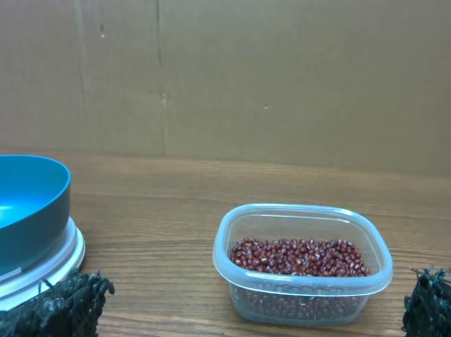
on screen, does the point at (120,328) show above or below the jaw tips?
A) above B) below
B
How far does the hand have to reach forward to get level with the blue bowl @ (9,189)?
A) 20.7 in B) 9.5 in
B
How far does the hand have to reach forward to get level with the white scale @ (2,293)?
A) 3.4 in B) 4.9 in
B
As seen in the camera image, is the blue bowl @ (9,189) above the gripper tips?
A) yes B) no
A
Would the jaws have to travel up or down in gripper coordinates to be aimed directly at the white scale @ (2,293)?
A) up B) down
B
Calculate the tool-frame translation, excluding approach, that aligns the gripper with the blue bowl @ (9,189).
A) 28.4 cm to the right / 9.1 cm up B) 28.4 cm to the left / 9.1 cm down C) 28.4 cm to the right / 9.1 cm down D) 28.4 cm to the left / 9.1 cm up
B
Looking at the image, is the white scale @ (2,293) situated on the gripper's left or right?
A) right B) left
B
